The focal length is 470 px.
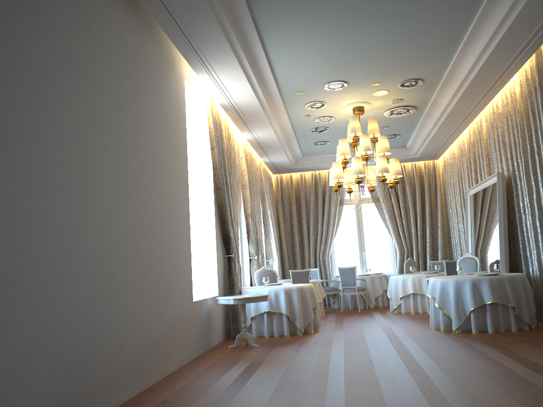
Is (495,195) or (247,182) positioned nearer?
(495,195)

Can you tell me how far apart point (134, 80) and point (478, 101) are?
6.61 meters

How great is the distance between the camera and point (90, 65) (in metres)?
4.28

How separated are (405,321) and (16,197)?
25.1 ft

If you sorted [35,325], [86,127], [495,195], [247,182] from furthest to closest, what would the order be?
[247,182], [495,195], [86,127], [35,325]

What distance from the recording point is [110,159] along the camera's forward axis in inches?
177

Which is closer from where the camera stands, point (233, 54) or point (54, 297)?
point (54, 297)

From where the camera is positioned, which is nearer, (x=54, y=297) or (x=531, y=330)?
(x=54, y=297)

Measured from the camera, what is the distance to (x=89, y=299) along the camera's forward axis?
3938 mm

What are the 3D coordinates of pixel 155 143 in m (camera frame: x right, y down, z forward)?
(-1.40, -0.72, 5.69)

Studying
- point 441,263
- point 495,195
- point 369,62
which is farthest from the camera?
point 441,263

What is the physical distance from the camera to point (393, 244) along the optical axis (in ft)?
46.6

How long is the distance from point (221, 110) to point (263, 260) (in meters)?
3.83

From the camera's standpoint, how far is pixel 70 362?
359 centimetres

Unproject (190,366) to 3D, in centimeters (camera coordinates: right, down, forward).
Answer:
(-102, 205, 592)

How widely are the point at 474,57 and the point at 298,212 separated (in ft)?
26.6

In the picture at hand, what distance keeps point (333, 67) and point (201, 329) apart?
459cm

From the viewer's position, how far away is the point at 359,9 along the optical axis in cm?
594

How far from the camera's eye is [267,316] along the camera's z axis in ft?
26.4

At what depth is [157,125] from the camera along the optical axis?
19.0 ft

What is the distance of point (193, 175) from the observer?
829cm

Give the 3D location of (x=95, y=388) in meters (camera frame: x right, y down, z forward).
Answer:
(-1.46, 1.53, 3.91)

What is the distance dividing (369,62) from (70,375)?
6143 mm
